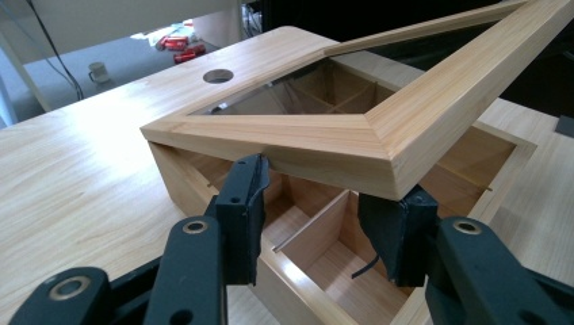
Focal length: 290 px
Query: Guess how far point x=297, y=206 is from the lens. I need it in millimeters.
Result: 278 millimeters.
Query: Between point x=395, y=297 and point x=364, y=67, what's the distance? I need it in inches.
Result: 8.2 inches.
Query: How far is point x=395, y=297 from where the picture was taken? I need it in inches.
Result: 8.7 inches.
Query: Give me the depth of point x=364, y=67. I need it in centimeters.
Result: 29.1 centimeters.
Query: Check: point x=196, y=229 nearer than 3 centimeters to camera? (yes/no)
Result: No.
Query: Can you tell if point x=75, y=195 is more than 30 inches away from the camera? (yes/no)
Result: No.
